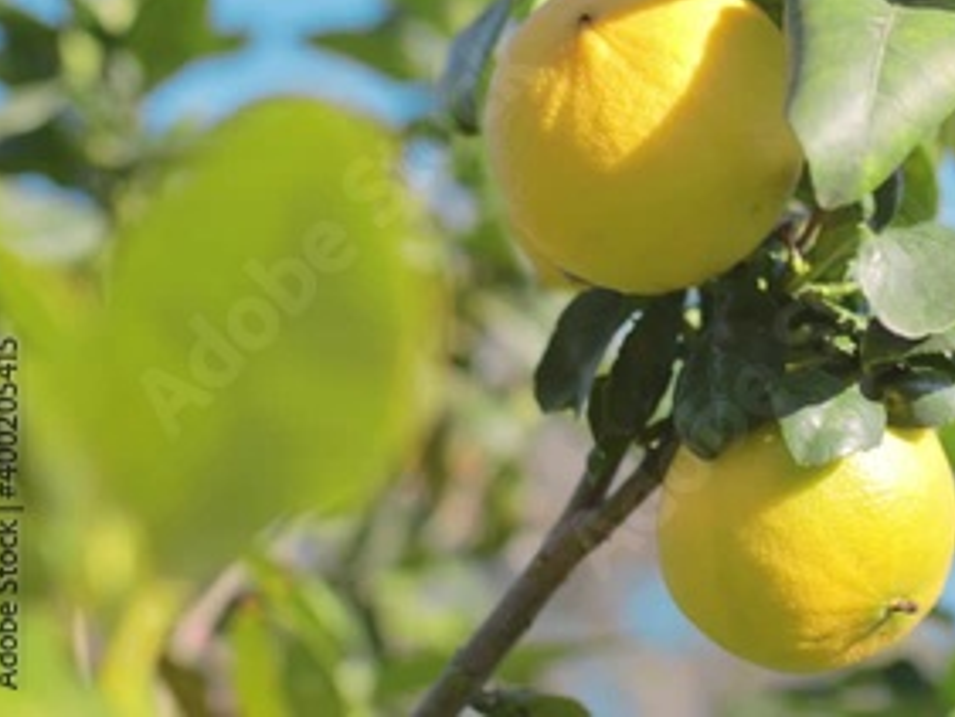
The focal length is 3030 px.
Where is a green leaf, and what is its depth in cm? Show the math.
Pixel: (256, 338)
Edge pixels: (154, 562), (358, 117)
Apparent span = √((358 − 154)² + (562 − 117)²) = 490 px
True span ≈ 6.0 cm
Depth = focal length × true span / apparent span = 3030 × 6.0 / 490 = 37.1 cm
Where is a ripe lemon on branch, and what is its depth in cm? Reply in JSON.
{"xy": [644, 130], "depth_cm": 71.8}
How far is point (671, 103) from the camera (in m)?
0.721
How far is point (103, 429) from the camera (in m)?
0.375
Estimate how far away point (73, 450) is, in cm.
37.5
